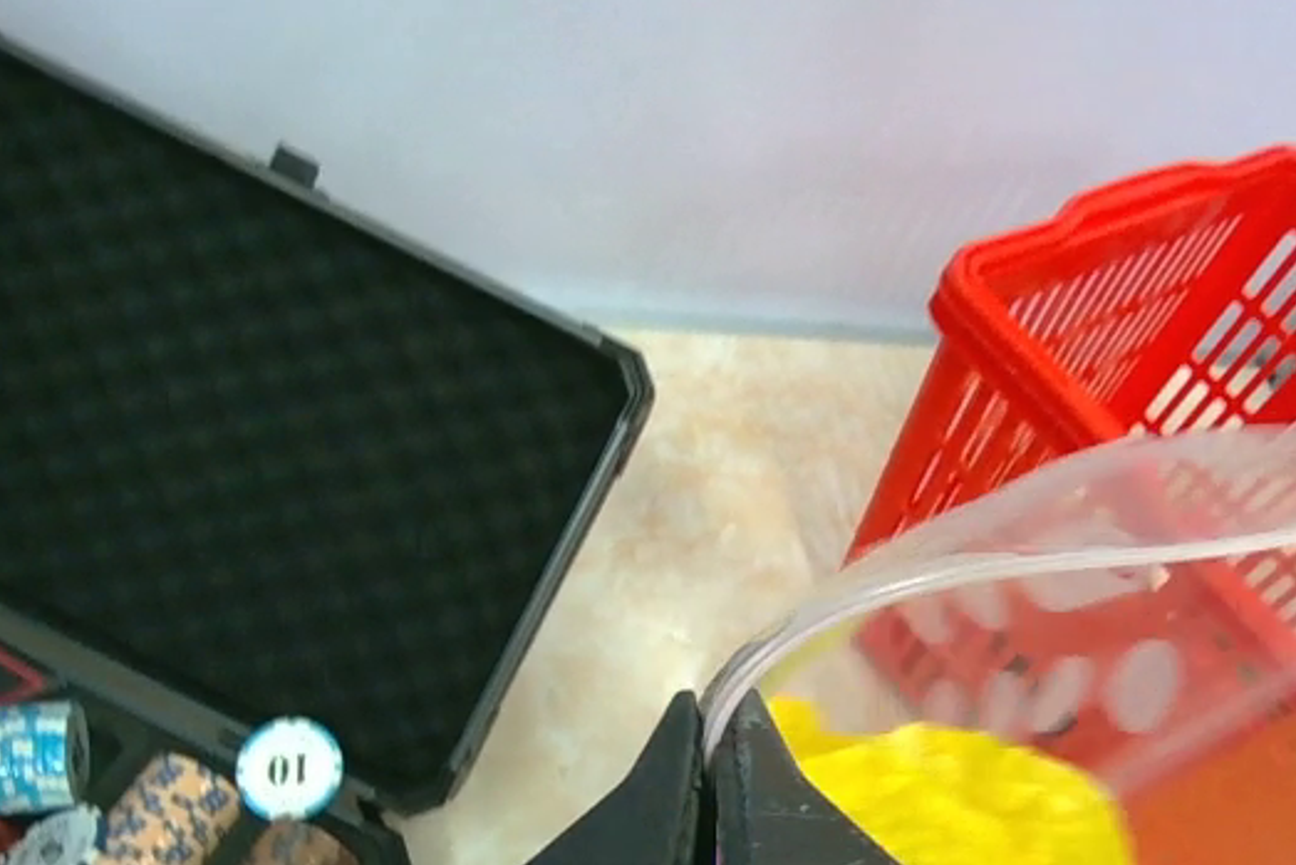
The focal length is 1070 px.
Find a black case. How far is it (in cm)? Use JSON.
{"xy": [120, 405], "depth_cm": 44.3}
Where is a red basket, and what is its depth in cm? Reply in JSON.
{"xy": [1170, 313], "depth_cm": 64.2}
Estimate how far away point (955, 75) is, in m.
0.638
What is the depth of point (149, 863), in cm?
37.9
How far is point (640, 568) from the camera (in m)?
0.599
